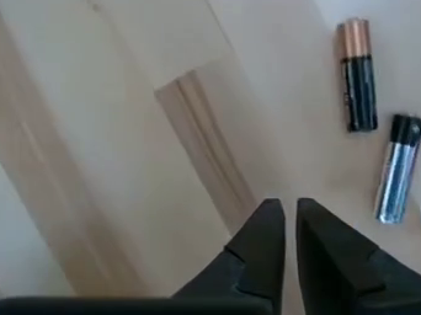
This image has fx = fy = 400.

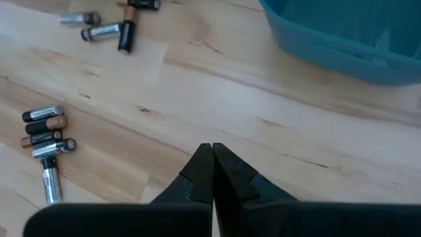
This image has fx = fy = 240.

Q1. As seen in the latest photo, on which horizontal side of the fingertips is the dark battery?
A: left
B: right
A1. A

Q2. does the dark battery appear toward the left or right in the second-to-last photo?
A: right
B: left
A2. A

